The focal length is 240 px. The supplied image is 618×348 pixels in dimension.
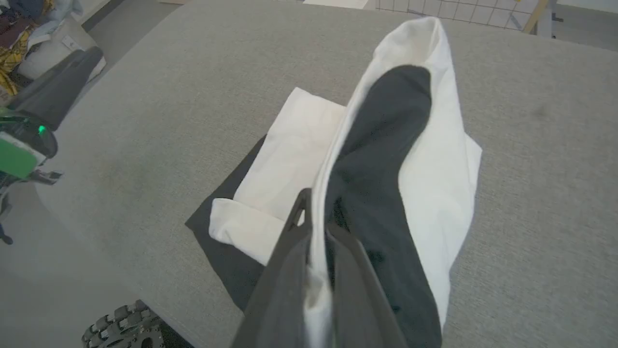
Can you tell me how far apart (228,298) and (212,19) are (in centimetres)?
46.2

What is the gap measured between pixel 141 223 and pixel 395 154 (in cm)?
27.3

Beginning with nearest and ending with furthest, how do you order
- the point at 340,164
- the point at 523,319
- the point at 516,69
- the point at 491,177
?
the point at 340,164, the point at 523,319, the point at 491,177, the point at 516,69

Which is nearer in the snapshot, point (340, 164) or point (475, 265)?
point (340, 164)

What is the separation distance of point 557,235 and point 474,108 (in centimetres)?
12.9

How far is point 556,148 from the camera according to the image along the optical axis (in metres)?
0.200

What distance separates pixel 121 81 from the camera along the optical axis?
39.6 cm

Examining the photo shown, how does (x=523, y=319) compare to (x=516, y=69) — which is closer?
(x=523, y=319)

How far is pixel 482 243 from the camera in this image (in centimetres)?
18.1

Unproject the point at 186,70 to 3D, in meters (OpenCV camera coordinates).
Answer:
(-0.189, -0.157, 0.361)

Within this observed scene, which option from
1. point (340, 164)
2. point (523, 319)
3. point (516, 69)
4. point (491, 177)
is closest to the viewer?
point (340, 164)

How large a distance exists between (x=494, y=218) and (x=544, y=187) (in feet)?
0.167

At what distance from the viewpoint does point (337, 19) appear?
348mm

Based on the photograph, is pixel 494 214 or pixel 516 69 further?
pixel 516 69

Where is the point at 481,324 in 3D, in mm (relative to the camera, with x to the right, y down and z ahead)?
(120, 106, 162)

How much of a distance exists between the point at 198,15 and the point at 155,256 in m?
0.447

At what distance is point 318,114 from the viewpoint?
26.0 centimetres

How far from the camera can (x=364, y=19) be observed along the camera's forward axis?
337 mm

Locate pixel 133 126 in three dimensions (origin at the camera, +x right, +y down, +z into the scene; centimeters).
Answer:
(-24.9, -6.5, 33.0)

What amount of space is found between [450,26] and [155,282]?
449mm

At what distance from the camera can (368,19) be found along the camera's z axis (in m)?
0.335

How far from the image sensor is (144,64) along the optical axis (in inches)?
15.90

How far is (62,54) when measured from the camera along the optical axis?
1.114m
